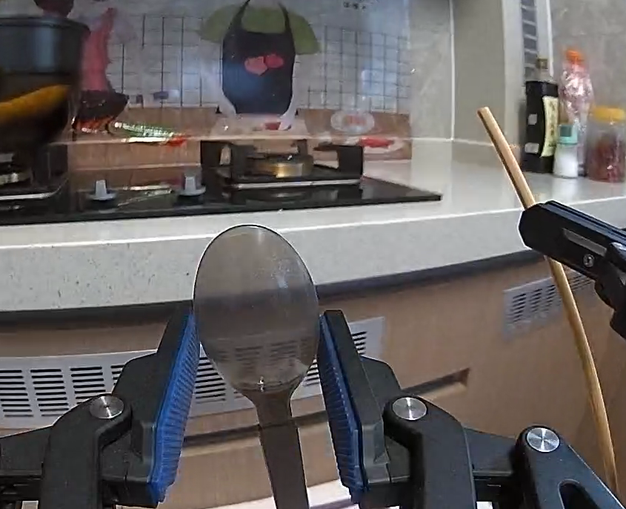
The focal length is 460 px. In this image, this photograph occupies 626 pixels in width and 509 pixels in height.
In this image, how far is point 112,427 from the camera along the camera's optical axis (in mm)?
71

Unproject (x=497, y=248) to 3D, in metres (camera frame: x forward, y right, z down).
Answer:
(0.480, 0.206, -0.002)

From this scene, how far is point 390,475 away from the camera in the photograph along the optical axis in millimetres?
70

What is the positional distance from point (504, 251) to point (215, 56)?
2.195ft

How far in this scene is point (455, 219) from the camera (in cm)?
43.9

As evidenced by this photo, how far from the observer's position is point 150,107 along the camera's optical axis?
0.814 m

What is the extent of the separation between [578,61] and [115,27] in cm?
101.3

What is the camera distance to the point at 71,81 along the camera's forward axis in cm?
47.3

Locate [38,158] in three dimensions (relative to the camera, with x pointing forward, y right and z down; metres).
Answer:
(0.483, -0.340, -0.113)

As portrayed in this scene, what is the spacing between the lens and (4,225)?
1.121 ft

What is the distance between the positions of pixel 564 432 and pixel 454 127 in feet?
2.576

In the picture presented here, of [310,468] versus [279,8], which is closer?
[310,468]

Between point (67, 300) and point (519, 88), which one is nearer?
point (67, 300)

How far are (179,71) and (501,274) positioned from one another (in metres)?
0.689

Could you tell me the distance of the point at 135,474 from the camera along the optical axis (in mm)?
65

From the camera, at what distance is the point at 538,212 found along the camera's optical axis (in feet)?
0.567

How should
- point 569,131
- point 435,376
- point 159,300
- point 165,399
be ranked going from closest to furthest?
point 165,399
point 159,300
point 435,376
point 569,131

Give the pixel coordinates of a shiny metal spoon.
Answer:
(256, 306)
